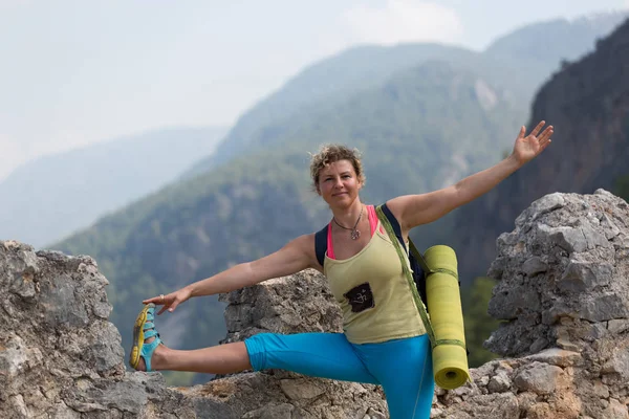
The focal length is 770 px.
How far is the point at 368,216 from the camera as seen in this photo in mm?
4391

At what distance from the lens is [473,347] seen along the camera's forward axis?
33.5 meters

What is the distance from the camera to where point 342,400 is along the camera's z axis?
4996mm

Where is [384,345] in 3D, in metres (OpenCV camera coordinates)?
(0.39, 0.76, 4.27)

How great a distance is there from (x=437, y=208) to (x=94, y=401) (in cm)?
217

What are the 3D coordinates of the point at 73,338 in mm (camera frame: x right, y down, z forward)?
(-1313, 706, 4176)

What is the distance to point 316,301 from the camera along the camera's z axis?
5.14 meters

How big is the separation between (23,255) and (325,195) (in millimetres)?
1664

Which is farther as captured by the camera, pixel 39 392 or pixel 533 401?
pixel 533 401

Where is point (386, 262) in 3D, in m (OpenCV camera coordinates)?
(0.39, 0.29, 4.21)

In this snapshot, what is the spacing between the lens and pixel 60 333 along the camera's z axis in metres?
4.16

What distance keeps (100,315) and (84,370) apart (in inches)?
11.9

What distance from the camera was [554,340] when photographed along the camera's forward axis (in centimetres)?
539

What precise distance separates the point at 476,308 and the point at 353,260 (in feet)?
108

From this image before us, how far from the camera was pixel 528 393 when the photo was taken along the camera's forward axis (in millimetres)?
5184

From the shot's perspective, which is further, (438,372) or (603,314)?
(603,314)

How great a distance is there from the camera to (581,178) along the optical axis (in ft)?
210

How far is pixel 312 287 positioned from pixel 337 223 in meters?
0.85

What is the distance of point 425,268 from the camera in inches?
181

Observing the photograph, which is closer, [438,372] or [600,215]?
[438,372]

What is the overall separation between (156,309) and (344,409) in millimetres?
1470
